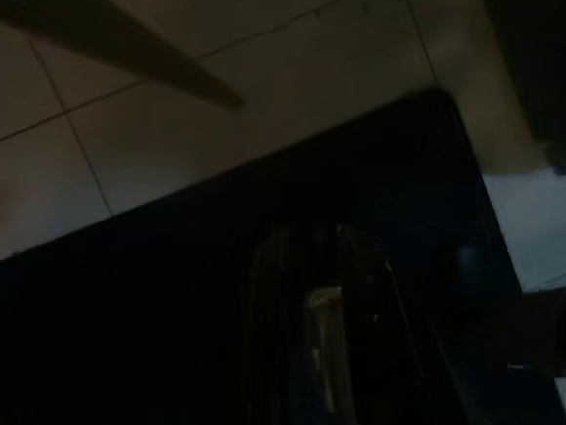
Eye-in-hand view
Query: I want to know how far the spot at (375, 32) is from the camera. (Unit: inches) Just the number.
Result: 23.3
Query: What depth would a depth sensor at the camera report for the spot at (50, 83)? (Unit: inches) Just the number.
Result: 22.2
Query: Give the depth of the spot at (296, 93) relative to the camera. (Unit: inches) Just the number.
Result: 23.3
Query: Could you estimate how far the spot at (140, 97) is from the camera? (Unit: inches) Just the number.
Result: 22.5
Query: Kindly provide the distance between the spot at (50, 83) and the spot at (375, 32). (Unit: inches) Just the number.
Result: 19.3
